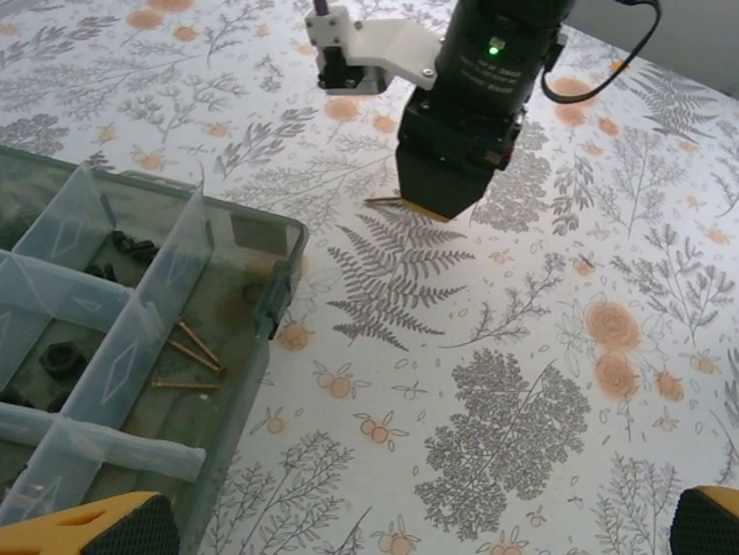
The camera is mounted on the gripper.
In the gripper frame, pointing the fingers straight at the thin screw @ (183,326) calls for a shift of 140 millimetres left and 64 millimetres down.
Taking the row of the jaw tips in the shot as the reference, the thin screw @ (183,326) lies above it.
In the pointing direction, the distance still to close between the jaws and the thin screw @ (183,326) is 208 millimetres.
